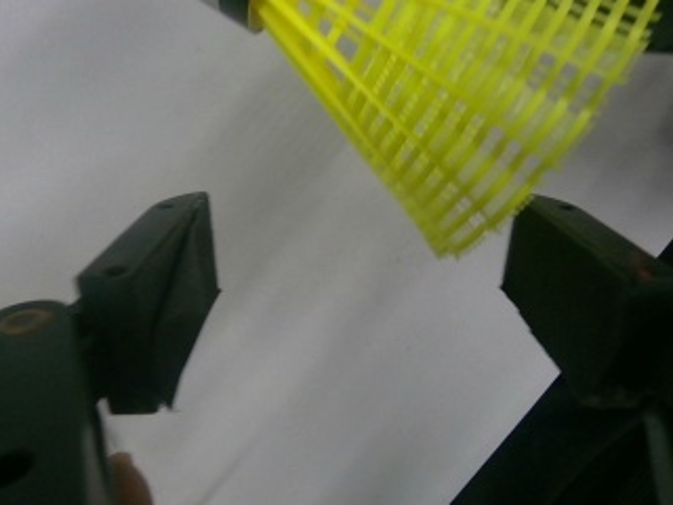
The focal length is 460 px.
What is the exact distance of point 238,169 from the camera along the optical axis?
161 mm

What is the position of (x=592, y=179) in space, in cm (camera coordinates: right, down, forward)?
(12.4, -3.5, 21.9)

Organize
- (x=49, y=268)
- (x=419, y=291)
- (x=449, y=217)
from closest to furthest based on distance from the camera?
(x=449, y=217), (x=49, y=268), (x=419, y=291)

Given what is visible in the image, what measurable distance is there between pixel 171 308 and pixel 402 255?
0.112 m

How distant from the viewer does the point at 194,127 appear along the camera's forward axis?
6.15 inches

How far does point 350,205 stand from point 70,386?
127 mm

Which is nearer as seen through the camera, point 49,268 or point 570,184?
point 49,268

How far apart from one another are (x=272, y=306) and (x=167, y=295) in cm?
8.0

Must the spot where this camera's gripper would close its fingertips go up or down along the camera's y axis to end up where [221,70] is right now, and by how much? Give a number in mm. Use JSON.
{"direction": "up", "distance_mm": 59}

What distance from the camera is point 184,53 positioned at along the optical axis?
15.6 cm

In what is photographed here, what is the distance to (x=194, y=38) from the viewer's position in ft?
0.515

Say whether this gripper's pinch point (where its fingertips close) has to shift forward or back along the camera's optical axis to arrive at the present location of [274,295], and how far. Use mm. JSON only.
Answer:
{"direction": "forward", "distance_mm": 56}

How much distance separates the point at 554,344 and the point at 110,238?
131 millimetres

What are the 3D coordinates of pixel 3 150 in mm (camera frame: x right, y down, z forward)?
(-100, -31, 137)

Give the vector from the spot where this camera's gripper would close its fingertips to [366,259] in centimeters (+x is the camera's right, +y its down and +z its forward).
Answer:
(0.6, 0.7, 6.9)

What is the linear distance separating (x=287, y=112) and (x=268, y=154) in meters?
0.018

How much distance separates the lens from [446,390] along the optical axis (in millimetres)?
187

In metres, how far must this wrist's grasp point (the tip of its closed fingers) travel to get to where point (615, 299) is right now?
0.053

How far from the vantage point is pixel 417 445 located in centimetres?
18.2

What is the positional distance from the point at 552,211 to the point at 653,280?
24 millimetres

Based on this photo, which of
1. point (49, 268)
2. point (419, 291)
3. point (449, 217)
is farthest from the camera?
point (419, 291)

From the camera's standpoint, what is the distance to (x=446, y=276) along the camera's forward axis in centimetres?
18.9

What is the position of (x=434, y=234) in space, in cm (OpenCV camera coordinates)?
(2.0, -0.4, 9.5)

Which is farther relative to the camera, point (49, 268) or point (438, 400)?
point (438, 400)

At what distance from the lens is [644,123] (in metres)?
0.233

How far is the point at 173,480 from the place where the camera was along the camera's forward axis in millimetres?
151
